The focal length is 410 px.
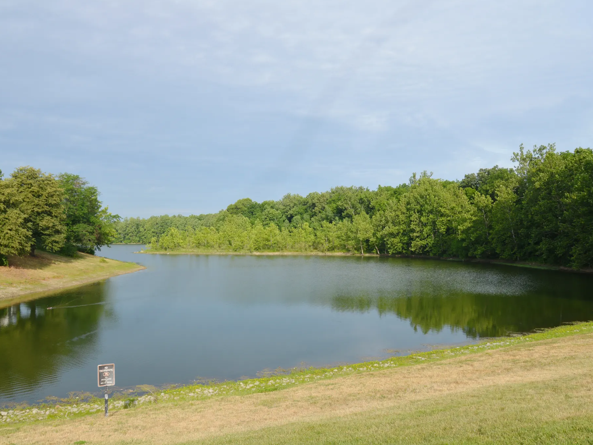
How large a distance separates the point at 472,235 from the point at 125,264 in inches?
2444

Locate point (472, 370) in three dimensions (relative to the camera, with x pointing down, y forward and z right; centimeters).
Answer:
(517, 1433, 617)

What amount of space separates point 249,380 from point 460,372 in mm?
8103

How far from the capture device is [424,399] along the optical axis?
11048 mm

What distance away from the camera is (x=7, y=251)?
41.1m

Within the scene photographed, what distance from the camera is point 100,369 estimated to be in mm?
13722

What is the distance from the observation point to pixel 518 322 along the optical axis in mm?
25755

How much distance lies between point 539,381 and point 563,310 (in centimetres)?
2064

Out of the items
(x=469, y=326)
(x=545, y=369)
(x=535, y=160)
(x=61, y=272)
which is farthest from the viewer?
(x=535, y=160)

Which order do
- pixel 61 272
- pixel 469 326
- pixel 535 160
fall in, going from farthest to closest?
pixel 535 160, pixel 61 272, pixel 469 326

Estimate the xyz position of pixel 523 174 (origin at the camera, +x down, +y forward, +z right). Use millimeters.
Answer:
(-8471, 72199, 39952)

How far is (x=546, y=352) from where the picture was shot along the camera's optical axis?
15646 millimetres

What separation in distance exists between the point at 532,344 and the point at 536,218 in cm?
4766

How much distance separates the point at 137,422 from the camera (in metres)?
11.6

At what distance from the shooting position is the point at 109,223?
7654cm

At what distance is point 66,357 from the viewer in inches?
827

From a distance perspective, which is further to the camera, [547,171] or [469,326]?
[547,171]

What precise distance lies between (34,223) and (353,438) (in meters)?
53.3

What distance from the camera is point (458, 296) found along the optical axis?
118 ft

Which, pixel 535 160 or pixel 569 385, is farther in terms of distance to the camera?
pixel 535 160

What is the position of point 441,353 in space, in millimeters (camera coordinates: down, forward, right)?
(6166, 19244, 6807)

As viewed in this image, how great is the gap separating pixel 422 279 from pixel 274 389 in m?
36.8
